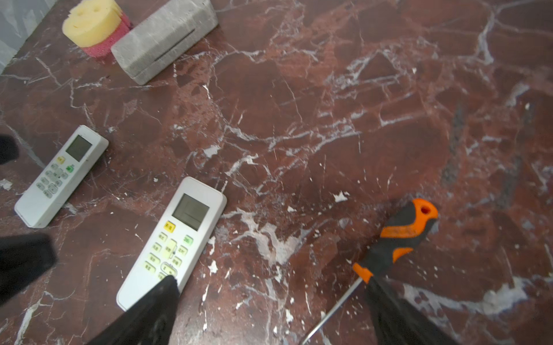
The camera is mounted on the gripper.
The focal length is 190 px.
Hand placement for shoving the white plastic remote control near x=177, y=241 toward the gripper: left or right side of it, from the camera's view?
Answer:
left
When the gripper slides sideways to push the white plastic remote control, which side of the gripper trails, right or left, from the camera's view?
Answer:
right
